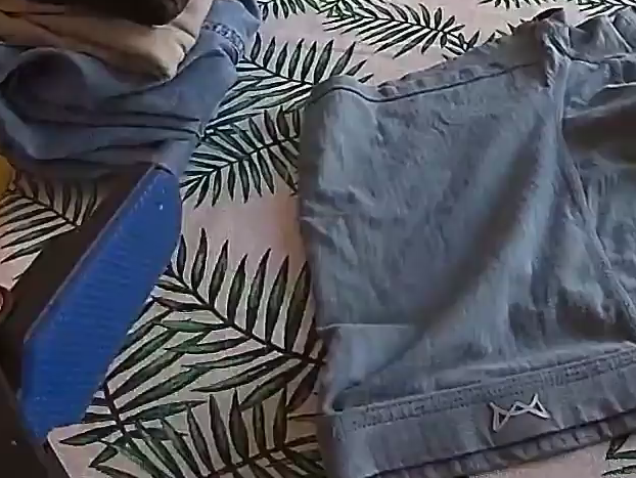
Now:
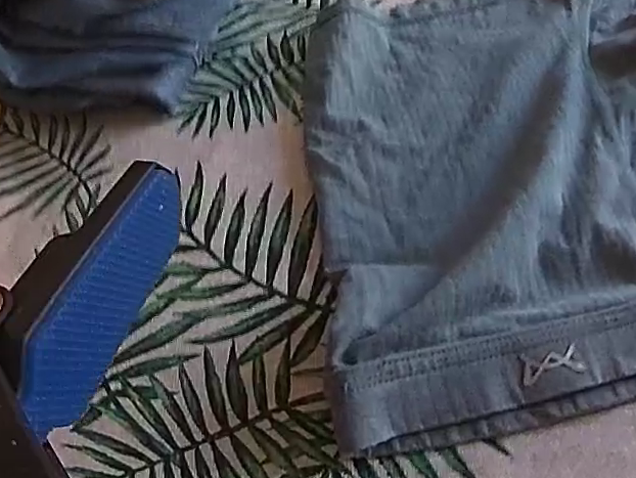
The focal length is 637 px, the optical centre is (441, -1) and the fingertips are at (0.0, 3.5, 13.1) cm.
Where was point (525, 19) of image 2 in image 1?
[503, 95]
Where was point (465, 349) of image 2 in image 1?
[440, 398]
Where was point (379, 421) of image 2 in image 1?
[363, 460]
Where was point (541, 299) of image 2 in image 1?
[510, 355]
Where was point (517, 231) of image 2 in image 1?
[489, 295]
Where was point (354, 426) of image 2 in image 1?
[341, 464]
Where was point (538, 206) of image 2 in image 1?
[509, 272]
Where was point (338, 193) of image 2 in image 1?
[330, 260]
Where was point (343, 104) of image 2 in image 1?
[333, 178]
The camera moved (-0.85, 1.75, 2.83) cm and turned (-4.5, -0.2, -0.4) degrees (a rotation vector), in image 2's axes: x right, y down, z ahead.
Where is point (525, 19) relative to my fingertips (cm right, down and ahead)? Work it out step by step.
In image 1: (503, 95)
Lens distortion: small
Without the rotation = (503, 95) rotated by (4.5, 0.2, 0.4) degrees = (504, 45)
Shift in y = 45 - 19 = 26 px
Pixels from centre = 45 - (-1) = 46 px
Depth = (focal length × move down - pixels from centre × move ahead) / shift = (637 × 1.75 - 46 × 2.83) / 26 = (1114.75 - 130.18) / 26 = 984.57 / 26 = 37.9 cm
Right of the camera = (x - centre x) × depth / focal length = (525 - 441) × 37.9 / 637 = 5.0 cm
Down from the camera = (y - centre y) × depth / focal length = (19 - (-1)) × 37.9 / 637 = 1.2 cm
Offset = (right, down, depth) - fingertips = (5.0, 1.2, 37.9) - (0.0, 3.5, 13.1) = (5.0, -2.3, 24.8) cm
Between the fingers? no
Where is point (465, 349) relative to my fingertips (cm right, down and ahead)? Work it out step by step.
In image 1: (440, 398)
Lens distortion: too large to triangulate
Depth by eye ≈ 19.2 cm
Right of the camera ≈ 0.8 cm
Down from the camera ≈ 11.8 cm
Offset = (right, down, depth) - fingertips = (0.8, 11.8, 19.2) - (0.0, 3.5, 13.1) = (0.8, 8.3, 6.1) cm
Between the fingers? no
